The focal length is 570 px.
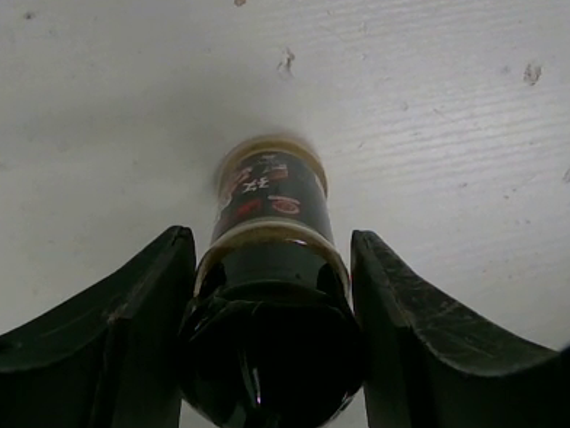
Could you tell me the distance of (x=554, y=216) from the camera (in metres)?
0.227

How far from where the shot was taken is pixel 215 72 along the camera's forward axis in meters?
0.196

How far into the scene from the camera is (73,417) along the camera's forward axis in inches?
2.67

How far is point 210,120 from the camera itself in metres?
0.204

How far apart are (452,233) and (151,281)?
154 mm

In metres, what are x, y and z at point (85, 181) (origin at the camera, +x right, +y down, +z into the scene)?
(-0.074, -0.012, 0.212)

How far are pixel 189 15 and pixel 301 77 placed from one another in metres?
0.043

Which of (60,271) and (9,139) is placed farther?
(60,271)

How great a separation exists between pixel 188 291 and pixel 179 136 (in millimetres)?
87

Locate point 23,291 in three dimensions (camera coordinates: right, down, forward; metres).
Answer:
(-0.105, 0.031, 0.232)

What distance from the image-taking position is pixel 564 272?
0.239 m

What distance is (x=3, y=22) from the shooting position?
0.186 meters

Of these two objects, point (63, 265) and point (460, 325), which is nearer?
point (460, 325)

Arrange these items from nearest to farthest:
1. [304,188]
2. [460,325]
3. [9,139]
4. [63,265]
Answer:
[460,325], [304,188], [9,139], [63,265]

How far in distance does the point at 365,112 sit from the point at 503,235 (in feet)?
0.260

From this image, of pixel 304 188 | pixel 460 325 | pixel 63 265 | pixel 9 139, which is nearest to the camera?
pixel 460 325

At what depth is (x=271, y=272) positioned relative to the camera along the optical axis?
127mm

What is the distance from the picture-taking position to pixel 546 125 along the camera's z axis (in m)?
0.210

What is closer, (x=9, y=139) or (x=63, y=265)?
(x=9, y=139)

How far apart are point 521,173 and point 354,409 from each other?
13.2cm

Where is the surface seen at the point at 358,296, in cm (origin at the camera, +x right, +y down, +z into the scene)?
(1.7, 1.9, 13.6)

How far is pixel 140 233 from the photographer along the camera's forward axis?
223 millimetres

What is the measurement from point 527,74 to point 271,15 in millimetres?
95
